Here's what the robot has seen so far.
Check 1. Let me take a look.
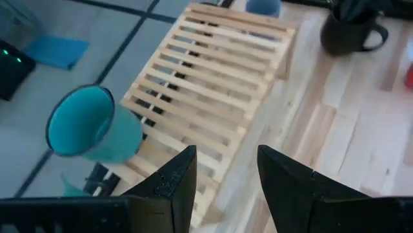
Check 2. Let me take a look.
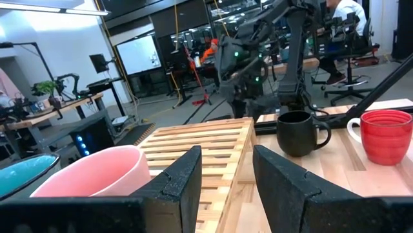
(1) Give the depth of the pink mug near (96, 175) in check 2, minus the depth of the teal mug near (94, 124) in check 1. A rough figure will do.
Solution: -124 mm
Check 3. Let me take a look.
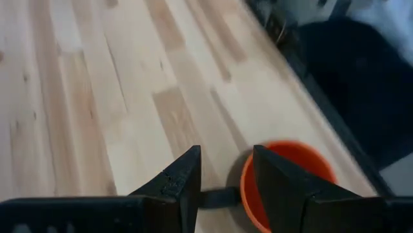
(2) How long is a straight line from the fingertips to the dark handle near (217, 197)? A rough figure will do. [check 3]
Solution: 192 mm
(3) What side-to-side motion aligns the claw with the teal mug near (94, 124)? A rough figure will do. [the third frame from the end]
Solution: Left 198 mm
